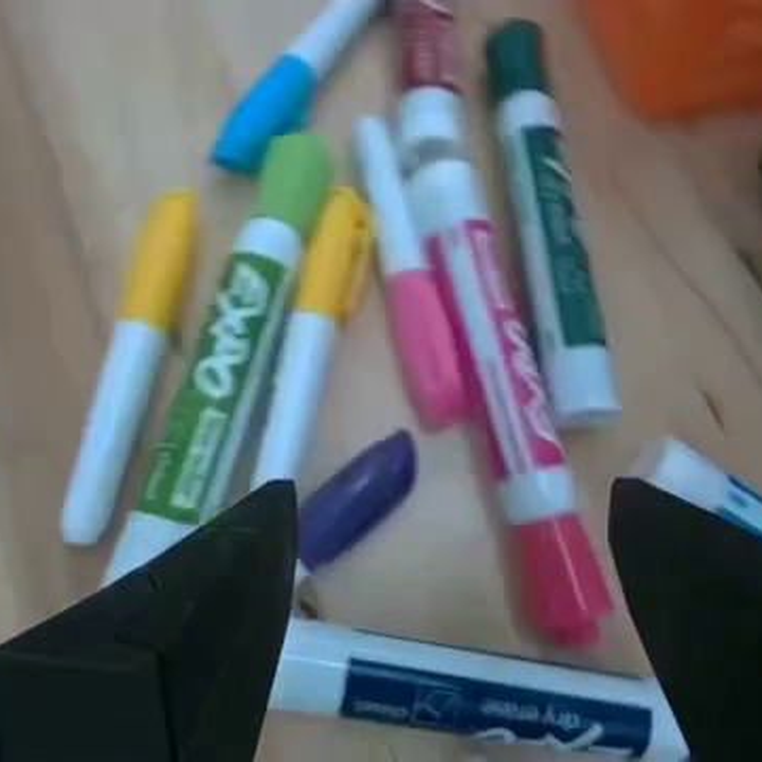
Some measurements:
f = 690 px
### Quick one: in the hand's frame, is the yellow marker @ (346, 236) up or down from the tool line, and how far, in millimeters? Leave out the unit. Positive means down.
-30

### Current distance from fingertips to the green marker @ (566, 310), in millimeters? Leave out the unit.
77

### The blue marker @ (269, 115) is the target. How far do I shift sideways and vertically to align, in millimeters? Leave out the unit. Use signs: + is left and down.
[42, -59]

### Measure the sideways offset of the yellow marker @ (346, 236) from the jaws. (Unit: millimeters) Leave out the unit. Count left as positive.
21

